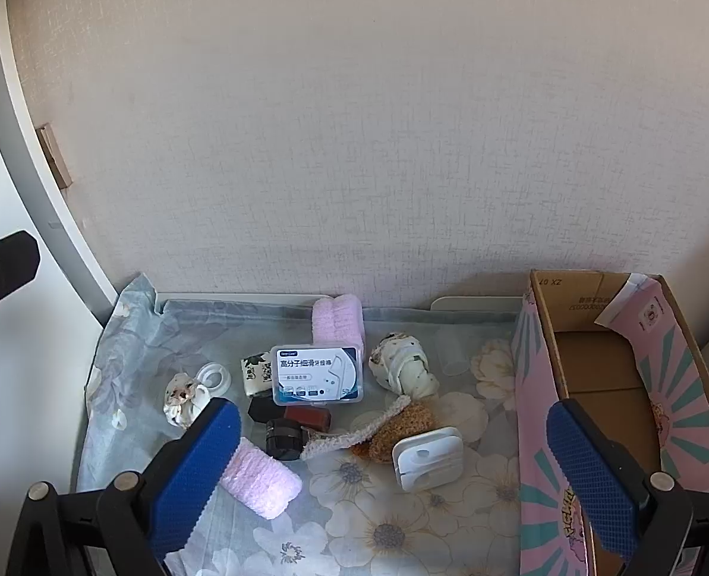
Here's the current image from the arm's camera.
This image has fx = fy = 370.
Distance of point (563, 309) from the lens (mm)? 333 millimeters
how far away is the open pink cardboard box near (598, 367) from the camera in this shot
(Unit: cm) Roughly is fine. 33 centimeters
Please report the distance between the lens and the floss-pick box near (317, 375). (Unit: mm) 321 millimeters
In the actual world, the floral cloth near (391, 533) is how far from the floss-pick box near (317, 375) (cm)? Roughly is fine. 15 centimeters
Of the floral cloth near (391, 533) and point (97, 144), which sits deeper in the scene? Point (97, 144)
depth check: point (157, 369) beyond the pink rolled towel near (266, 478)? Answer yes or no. Yes
